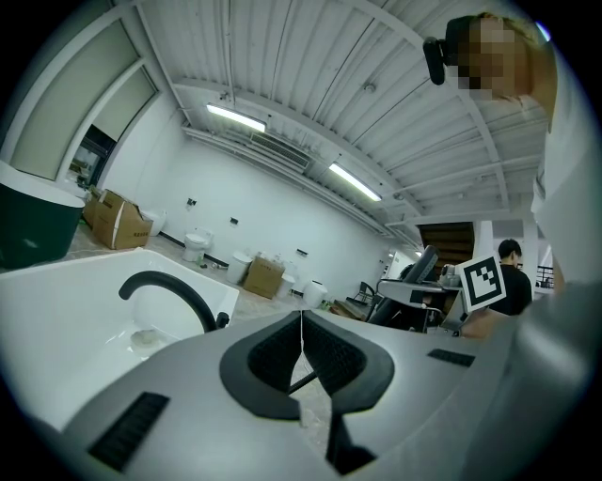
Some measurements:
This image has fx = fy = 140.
| range to point (x=182, y=191) | 2.69 meters |
| point (x=308, y=263) distance from lens | 3.57 meters |
| camera-to-point (x=340, y=190) distance | 3.48 meters |
| point (x=301, y=269)–point (x=340, y=190) distance | 2.27 meters |
